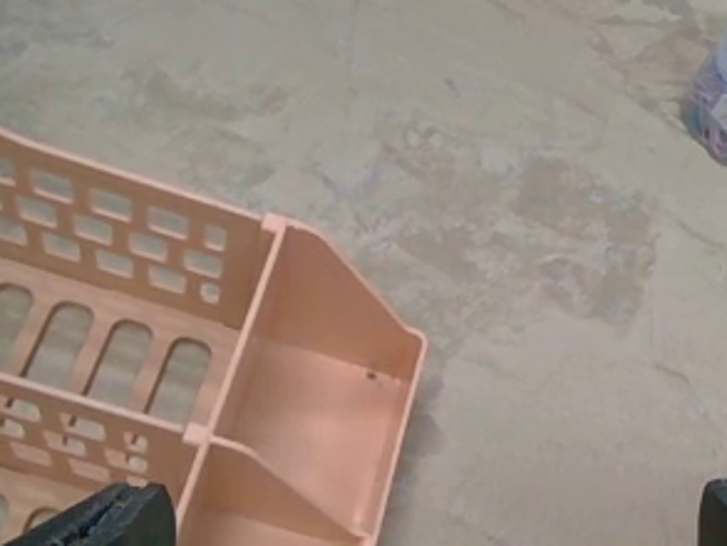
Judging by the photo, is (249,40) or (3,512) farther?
(249,40)

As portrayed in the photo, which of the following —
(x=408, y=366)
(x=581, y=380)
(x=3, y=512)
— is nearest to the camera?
(x=3, y=512)

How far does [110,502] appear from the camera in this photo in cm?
13.2

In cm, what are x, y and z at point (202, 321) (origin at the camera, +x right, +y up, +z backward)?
(-6.3, -2.0, -43.4)

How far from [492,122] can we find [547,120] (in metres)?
0.03

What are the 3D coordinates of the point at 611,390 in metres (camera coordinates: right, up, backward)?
(0.109, -0.052, -0.456)

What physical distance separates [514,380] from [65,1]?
0.878 ft

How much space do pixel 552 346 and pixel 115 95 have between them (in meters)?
0.22

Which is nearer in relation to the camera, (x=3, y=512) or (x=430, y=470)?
(x=3, y=512)

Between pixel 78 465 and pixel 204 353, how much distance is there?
0.08 metres

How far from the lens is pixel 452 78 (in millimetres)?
529

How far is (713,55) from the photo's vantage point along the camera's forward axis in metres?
0.53

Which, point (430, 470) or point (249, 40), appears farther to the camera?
point (249, 40)

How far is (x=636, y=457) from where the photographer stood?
17.37 inches

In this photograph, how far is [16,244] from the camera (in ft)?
1.39

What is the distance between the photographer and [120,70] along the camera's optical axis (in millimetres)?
496

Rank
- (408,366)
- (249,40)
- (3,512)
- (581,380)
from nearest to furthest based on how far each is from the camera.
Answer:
1. (3,512)
2. (408,366)
3. (581,380)
4. (249,40)

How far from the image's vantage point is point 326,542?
14.79 inches

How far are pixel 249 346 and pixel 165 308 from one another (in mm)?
81

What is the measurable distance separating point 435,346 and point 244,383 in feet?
0.34

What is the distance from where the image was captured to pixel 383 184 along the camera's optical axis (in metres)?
0.49

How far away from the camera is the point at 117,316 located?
0.43 metres

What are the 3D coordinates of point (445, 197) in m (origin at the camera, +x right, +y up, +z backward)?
(0.039, 0.034, -0.492)
